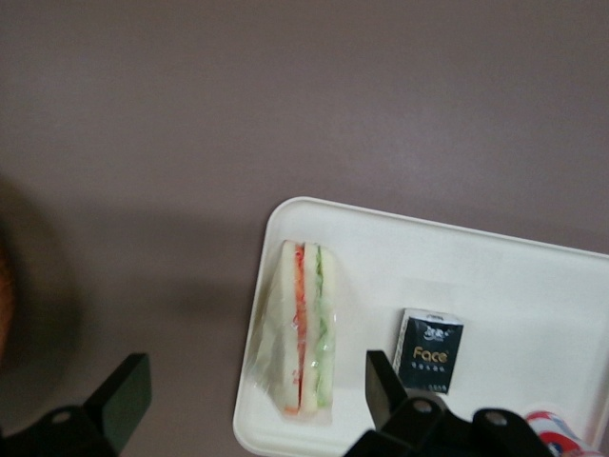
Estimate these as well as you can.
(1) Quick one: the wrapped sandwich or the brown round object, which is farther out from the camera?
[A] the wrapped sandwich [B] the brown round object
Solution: [B] the brown round object
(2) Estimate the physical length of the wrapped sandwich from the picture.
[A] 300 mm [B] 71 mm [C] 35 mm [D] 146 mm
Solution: [D] 146 mm
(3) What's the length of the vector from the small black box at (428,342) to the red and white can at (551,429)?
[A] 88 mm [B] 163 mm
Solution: [B] 163 mm
